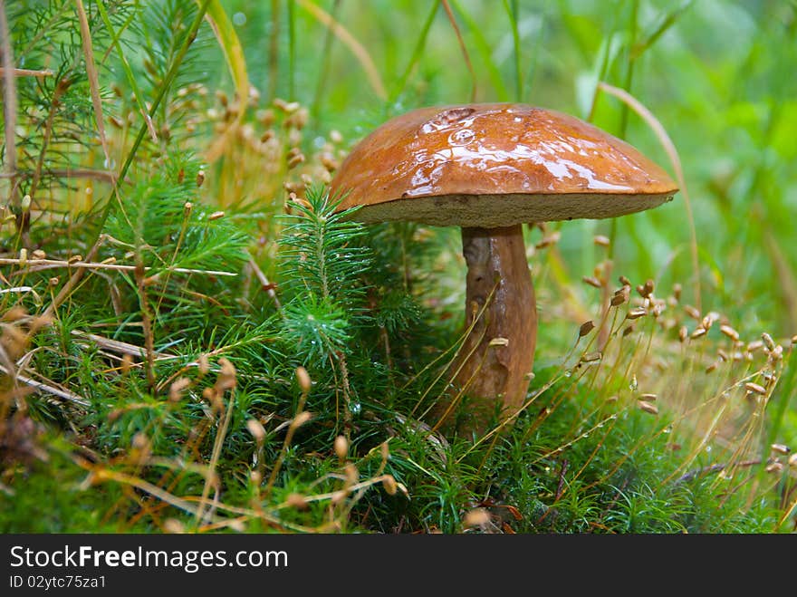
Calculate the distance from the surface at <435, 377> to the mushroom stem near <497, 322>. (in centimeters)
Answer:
Approximately 2.5 centimeters.
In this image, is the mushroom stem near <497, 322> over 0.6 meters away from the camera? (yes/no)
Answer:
No
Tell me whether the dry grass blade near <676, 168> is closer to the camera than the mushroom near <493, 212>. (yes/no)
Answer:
No
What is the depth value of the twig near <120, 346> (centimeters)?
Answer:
It's 22.6 centimeters away.
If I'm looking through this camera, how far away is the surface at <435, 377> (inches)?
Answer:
The surface at <435, 377> sits about 10.0 inches away.
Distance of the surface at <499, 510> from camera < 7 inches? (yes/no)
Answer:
No
